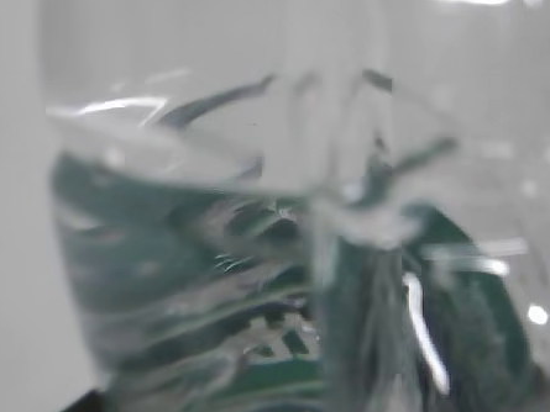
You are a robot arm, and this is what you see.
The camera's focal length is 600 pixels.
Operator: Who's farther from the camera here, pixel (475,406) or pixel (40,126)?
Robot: pixel (40,126)
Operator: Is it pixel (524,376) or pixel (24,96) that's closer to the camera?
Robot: pixel (524,376)
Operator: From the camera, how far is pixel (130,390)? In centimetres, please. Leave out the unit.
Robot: 8.2
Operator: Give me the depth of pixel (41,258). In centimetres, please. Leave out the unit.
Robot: 31.1
